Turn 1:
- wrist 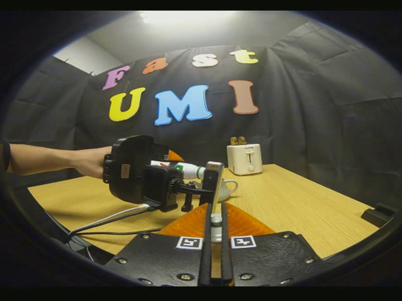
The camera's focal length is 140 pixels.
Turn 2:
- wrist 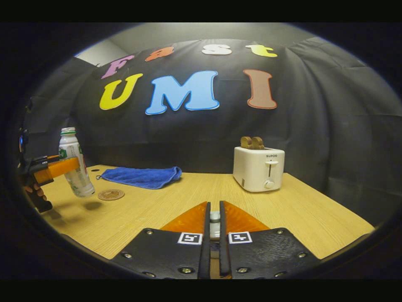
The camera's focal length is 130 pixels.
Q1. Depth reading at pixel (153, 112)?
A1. Estimated at 58.3 cm.

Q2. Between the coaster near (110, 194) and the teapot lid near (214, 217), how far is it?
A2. It's about 35.7 cm.

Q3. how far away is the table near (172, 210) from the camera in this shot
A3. The table near (172, 210) sits about 25.1 cm away.

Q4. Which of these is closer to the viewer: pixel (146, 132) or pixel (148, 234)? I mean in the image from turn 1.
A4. Pretty sure it's pixel (148, 234).

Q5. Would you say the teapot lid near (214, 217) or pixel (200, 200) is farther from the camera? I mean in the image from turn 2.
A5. Pixel (200, 200) sits farther back.

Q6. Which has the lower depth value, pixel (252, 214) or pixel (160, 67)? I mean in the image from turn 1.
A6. Looks like pixel (252, 214).

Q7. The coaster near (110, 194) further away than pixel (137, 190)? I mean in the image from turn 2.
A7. No.

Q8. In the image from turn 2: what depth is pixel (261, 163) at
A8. Approximately 32.9 cm.

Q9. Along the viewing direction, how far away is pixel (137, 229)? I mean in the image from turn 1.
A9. It's 19.6 cm away.

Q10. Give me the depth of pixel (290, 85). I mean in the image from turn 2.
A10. Estimated at 45.4 cm.

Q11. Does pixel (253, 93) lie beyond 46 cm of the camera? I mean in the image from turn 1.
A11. Yes.

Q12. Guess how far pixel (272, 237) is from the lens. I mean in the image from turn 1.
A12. 5.8 cm or so.

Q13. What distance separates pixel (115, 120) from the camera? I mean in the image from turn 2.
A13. 63.0 cm from the camera.

